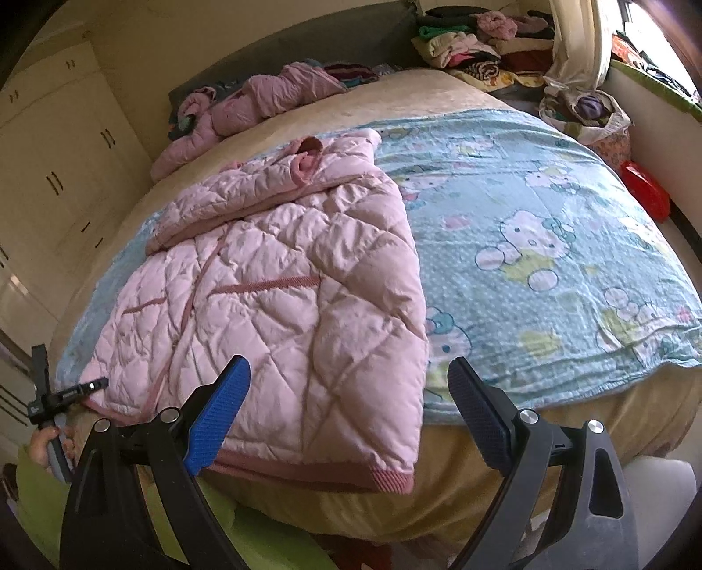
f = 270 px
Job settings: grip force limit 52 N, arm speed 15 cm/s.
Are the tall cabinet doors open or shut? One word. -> Shut
Looking at this photo, what's the depth of the light blue cartoon-print blanket located at (549, 246)? -> The camera is 22.4 cm from the light blue cartoon-print blanket located at (549, 246).
I want to know how far pixel (578, 301) is from the camera. -> It's roughly 17.8 cm from the lens.
How far from the camera would you say the pink quilted jacket located at (272, 281) is? -> 26.7 cm.
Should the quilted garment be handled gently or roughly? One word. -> Gently
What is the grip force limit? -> 52 N
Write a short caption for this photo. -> A pink quilted jacket lies on a bed with a blue cartoon-print sheet, in front of a gripper.
